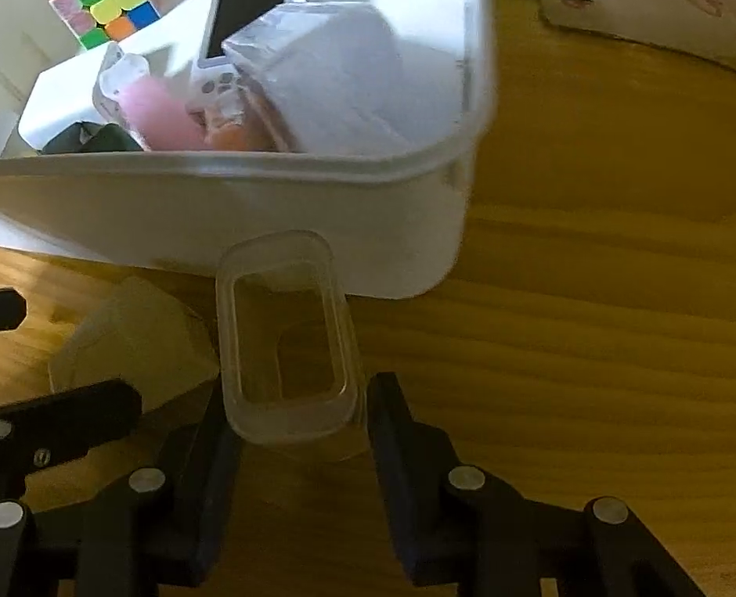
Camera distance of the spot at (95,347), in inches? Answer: 6.0 in
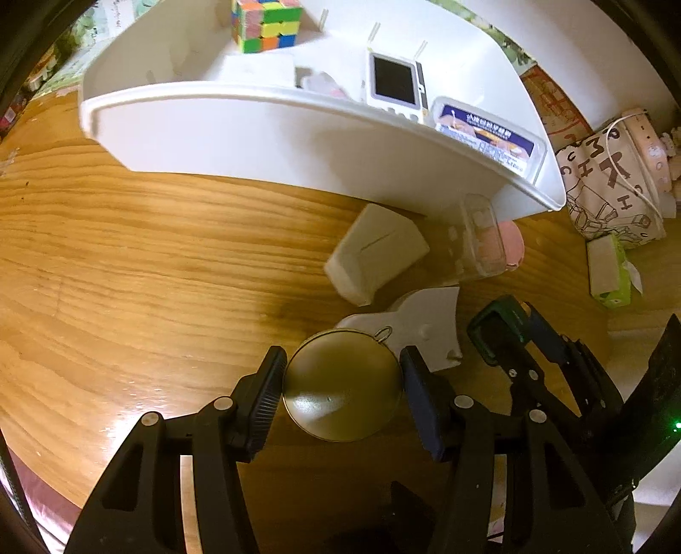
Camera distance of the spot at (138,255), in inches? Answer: 4.9 in
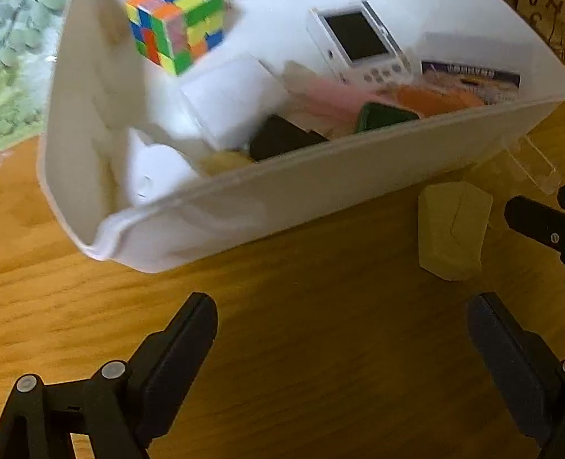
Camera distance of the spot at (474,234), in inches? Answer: 7.3 in
